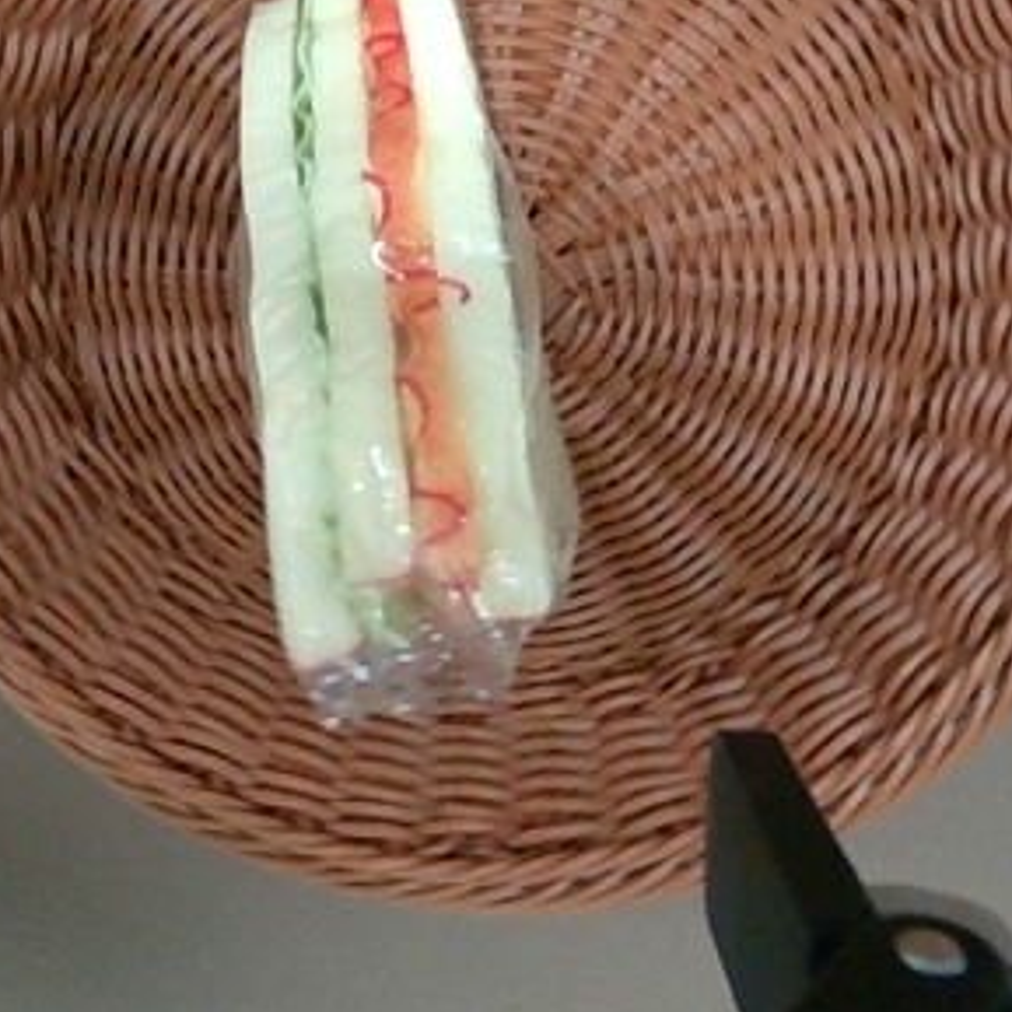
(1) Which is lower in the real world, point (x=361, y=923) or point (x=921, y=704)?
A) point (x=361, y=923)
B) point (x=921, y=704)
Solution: A
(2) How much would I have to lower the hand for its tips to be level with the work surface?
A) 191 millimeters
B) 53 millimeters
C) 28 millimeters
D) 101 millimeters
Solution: A
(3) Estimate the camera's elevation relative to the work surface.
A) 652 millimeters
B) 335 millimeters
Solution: B
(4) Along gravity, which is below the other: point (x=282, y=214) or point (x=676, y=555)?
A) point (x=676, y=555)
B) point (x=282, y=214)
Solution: A
